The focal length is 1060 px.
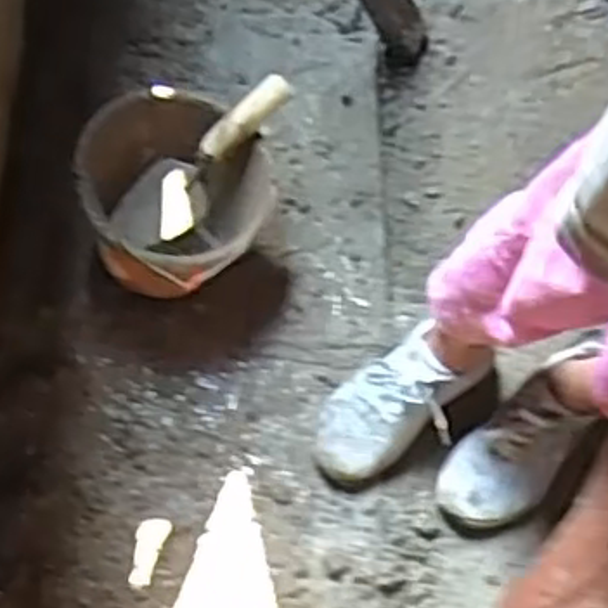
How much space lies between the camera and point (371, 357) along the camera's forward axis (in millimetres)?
1370

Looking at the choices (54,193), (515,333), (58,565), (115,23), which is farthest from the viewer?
(115,23)

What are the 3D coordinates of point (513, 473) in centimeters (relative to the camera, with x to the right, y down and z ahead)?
(24.0, 19.8, 127.4)

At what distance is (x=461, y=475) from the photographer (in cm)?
127.7

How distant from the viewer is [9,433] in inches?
49.66

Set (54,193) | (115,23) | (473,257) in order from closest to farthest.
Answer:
(473,257) < (54,193) < (115,23)

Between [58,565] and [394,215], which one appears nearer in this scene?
[58,565]

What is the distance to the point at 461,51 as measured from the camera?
5.445ft

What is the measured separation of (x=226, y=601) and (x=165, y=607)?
7.1cm

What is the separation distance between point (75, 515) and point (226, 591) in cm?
20.1

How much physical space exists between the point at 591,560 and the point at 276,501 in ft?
2.854

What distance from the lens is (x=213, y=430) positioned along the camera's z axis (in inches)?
51.25

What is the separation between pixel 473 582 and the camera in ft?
4.173

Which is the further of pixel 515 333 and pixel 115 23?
pixel 115 23

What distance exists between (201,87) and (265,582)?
72.4cm

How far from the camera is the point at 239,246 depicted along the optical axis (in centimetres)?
124.2

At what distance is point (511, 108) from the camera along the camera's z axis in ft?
5.232

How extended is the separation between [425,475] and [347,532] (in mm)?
116

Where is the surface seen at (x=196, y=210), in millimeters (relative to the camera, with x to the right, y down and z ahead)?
(-140, -121, 1363)

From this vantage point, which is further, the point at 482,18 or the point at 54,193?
the point at 482,18

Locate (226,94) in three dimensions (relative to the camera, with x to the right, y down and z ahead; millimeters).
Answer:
(-116, -308, 1557)

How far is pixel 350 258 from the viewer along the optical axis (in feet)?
4.761

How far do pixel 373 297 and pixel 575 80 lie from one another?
0.460m
